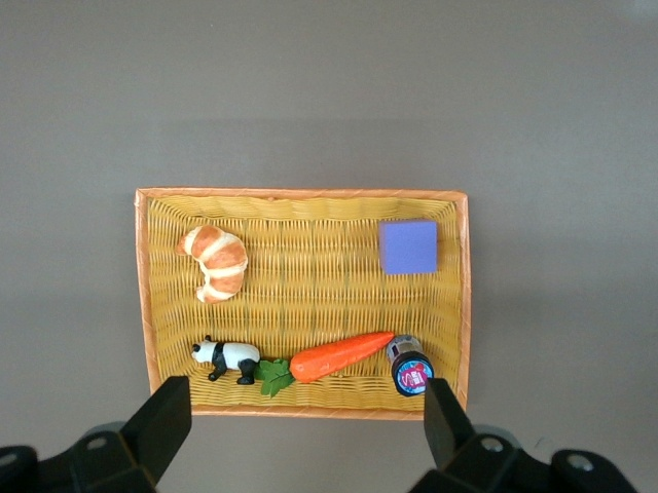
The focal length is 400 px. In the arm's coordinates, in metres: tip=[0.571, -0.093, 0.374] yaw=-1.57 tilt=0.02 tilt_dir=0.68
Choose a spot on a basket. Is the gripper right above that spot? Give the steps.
Basket: at (316, 288)
Going straight down, the gripper lands at: (328, 277)
Gap right in the picture ≈ -0.017 m
Gap up in the picture ≈ -0.015 m
Picture right, in the arm's axes = (cos(yaw), sin(yaw)) = (cos(-1.57), sin(-1.57)) = (0.001, -1.000)
Picture up, in the arm's axes = (-sin(yaw), cos(yaw)) = (1.000, 0.001)
Move = gap right × picture right + gap up × picture up = -0.017 × (0.001, -1.000) + (-0.015) × (1.000, 0.001) = (-0.015, 0.017) m
Goal = tip + move = (0.571, -0.093) + (-0.015, 0.017) = (0.556, -0.076) m
Length of the move = √((-0.015)² + 0.017²) = 0.023 m
Lined up (within 0.02 m)? 0.023 ≥ 0.02, so no
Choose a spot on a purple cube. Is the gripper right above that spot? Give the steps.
Purple cube: at (407, 241)
Going straight down, the gripper lands at: (328, 277)
Gap right in the picture ≈ 0.095 m
Gap up in the picture ≈ 0.048 m
Picture right, in the arm's axes = (cos(yaw), sin(yaw)) = (cos(-1.57), sin(-1.57)) = (0.001, -1.000)
Picture up, in the arm's axes = (-sin(yaw), cos(yaw)) = (1.000, 0.001)
Move = gap right × picture right + gap up × picture up = 0.095 × (0.001, -1.000) + 0.048 × (1.000, 0.001) = (0.048, -0.095) m
Goal = tip + move = (0.571, -0.093) + (0.048, -0.095) = (0.619, -0.188) m
Length of the move = √(0.048² + (-0.095)²) = 0.106 m
Lined up (within 0.02 m)? 0.106 ≥ 0.02, so no
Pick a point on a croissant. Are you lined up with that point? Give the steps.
Croissant: at (218, 251)
Going straight down, the gripper lands at: (328, 277)
Gap right in the picture ≈ -0.132 m
Gap up in the picture ≈ 0.041 m
Picture right, in the arm's axes = (cos(yaw), sin(yaw)) = (cos(-1.57), sin(-1.57)) = (0.001, -1.000)
Picture up, in the arm's axes = (-sin(yaw), cos(yaw)) = (1.000, 0.001)
Move = gap right × picture right + gap up × picture up = -0.132 × (0.001, -1.000) + 0.041 × (1.000, 0.001) = (0.041, 0.132) m
Goal = tip + move = (0.571, -0.093) + (0.041, 0.132) = (0.612, 0.039) m
Length of the move = √(0.041² + 0.132²) = 0.138 m
Lined up (within 0.02 m)? 0.138 ≥ 0.02, so no
